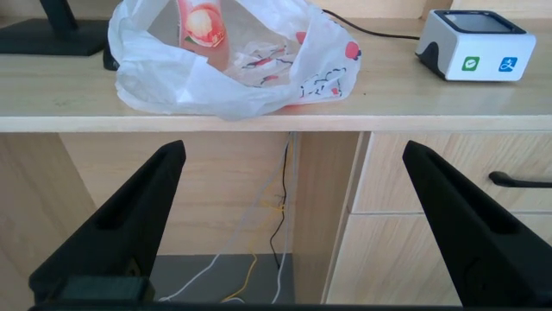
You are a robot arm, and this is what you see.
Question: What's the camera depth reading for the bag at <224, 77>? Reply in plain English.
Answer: Roughly 209 millimeters from the viewpoint.

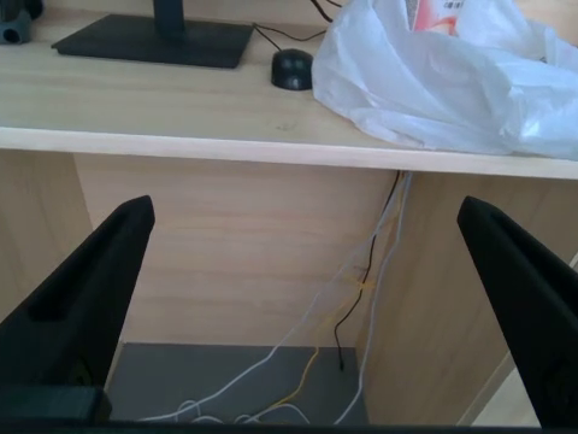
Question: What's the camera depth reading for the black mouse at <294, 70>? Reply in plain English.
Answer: Roughly 431 millimeters from the viewpoint.

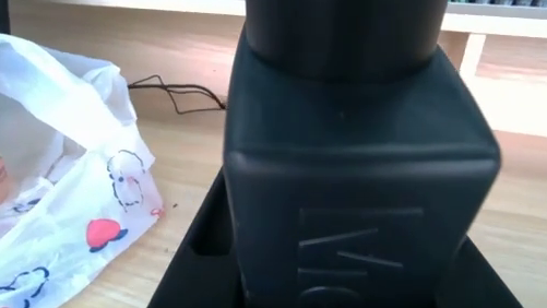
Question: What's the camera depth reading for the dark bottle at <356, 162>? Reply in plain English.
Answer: Roughly 46 millimeters from the viewpoint.

